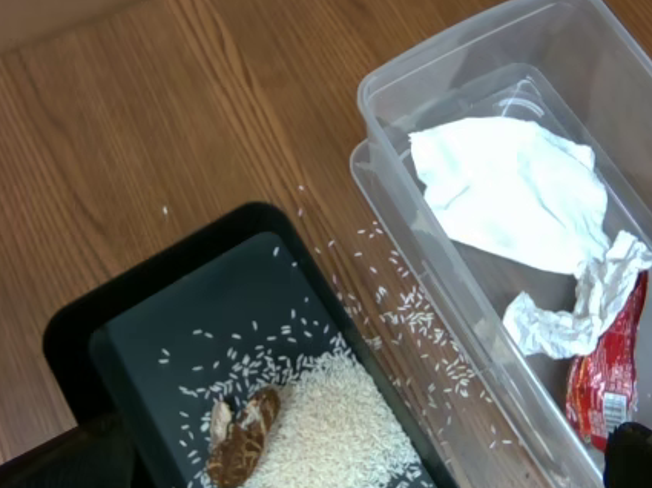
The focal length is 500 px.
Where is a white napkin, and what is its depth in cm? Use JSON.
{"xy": [514, 195], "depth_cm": 39.1}
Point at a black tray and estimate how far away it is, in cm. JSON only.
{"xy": [214, 286], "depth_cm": 38.4}
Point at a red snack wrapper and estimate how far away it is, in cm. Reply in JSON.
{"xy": [600, 405], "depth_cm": 35.8}
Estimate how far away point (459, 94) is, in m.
0.406
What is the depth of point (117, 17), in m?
0.445
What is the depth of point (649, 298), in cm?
40.1
